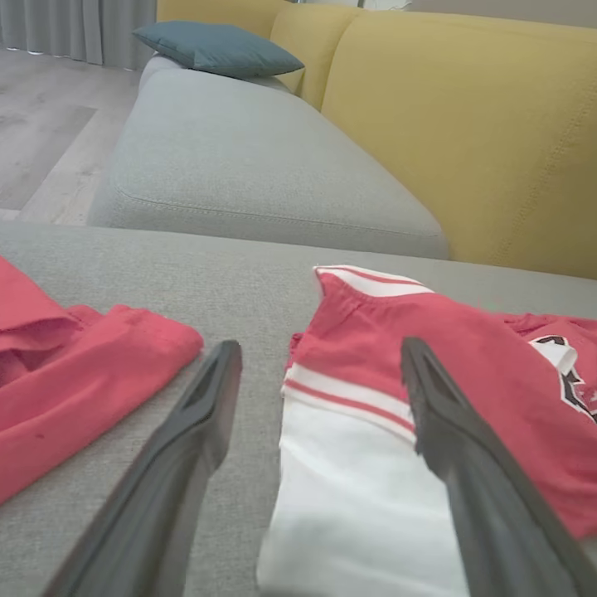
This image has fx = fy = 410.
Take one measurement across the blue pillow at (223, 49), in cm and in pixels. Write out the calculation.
True size ≈ 66.1 cm
Endpoints: (134, 31), (303, 66)
Apparent size = √((303 − 134)² + (66 − 31)²) = 173 px
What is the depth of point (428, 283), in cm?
40.2
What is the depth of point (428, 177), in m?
0.829
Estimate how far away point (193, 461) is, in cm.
7.2
